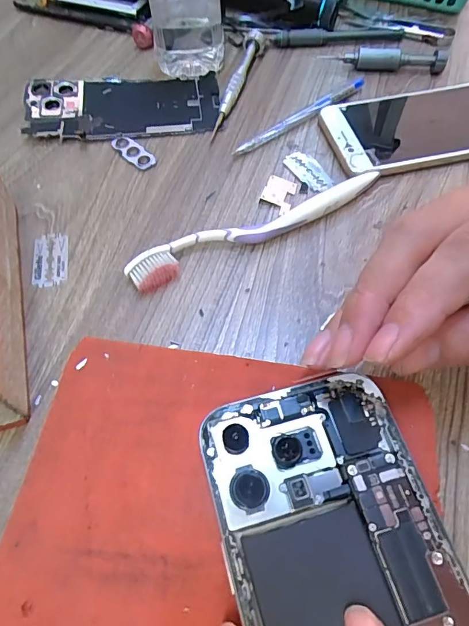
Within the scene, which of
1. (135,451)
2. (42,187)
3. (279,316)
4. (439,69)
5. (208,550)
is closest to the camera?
(208,550)

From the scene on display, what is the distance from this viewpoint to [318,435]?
171 millimetres

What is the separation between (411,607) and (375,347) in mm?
86

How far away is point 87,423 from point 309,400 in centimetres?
9.4

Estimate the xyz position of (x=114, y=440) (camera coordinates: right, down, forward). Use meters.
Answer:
(-0.050, 0.053, 0.181)

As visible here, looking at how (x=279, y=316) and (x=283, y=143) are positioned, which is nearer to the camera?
(x=279, y=316)

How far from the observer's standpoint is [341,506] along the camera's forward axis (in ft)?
0.522

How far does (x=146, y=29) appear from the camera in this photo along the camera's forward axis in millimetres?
384

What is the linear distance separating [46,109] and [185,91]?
0.113 m

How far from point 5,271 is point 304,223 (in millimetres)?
185

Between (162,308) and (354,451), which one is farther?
(162,308)

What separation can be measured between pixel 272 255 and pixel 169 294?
2.73 inches

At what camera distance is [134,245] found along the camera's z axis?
0.923 ft

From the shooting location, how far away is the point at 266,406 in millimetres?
176

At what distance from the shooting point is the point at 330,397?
0.588 feet

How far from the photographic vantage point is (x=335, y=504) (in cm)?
16.0

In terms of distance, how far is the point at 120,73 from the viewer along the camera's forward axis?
0.382 m

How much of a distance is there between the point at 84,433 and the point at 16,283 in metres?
0.123

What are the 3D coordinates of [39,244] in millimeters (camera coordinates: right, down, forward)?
(-127, -45, 283)

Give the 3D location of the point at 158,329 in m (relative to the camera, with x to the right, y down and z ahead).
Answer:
(-0.044, 0.010, 0.250)

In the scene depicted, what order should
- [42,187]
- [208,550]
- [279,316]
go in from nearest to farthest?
[208,550] → [279,316] → [42,187]

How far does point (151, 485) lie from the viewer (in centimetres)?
17.1

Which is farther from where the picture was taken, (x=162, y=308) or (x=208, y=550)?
(x=162, y=308)
